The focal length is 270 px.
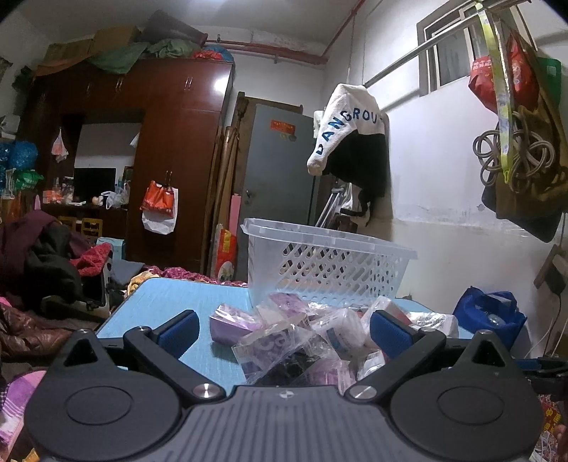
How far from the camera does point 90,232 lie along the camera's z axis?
2145 millimetres

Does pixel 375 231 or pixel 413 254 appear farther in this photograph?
pixel 375 231

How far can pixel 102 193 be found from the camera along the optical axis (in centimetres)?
221.9

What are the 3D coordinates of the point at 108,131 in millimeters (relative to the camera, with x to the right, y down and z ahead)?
(-2110, -1459, 2413)

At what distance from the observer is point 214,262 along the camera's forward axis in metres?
2.61

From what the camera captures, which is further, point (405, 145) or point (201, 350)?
point (405, 145)

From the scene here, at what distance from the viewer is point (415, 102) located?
44.56 inches

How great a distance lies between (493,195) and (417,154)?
714mm

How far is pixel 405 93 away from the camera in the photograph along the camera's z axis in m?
1.22

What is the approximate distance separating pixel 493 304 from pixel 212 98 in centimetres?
264.9

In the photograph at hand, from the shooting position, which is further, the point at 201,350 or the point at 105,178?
the point at 105,178

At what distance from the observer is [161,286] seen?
1.386ft

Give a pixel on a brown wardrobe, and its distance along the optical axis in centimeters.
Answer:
(170,141), 219.2 centimeters

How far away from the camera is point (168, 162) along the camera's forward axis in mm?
2227

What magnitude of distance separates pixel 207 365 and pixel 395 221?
1.31 metres

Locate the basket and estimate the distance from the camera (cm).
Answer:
[329,267], 38.2 cm

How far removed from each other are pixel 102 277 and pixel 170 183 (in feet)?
5.52

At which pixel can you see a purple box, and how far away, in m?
[231, 326], 0.266 m

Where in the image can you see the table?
(163, 302)

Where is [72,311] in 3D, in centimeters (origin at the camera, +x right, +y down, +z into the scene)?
(-73.3, 20.0, 68.0)

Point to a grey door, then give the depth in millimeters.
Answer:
[277,164], 2746 millimeters

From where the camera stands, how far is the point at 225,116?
8.601 feet
